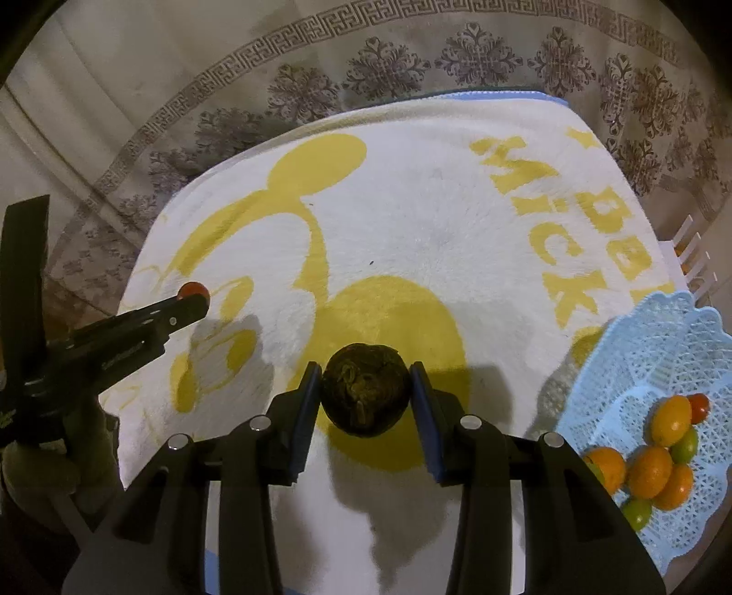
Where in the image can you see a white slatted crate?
(690, 251)

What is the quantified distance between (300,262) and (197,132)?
1.408 feet

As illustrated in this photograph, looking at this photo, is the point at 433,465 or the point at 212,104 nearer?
the point at 433,465

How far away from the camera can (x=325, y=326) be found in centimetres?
24.3

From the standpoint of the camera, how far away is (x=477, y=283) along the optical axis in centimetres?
20.8

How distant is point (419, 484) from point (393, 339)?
0.370 feet

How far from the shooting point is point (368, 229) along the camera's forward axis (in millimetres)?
268

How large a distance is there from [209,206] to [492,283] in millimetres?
421

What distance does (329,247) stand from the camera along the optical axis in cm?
27.6

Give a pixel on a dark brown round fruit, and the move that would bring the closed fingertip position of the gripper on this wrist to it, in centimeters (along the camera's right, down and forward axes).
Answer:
(365, 388), offset (0.0, -0.2, -2.6)

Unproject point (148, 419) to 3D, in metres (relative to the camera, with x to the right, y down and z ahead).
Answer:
(-0.287, 0.161, 0.267)

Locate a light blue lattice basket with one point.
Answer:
(641,353)

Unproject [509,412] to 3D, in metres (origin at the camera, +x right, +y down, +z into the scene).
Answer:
(0.100, 0.077, 0.161)

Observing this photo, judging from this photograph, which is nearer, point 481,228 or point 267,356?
point 481,228

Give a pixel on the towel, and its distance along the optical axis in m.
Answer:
(434, 219), 0.245 m

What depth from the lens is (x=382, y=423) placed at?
10.4 centimetres

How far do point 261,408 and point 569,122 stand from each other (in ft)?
1.592

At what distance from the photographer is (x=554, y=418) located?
14.6 centimetres

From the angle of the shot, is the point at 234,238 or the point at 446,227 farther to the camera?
the point at 234,238

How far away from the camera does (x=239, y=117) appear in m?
0.408

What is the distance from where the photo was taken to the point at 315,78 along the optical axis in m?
0.362
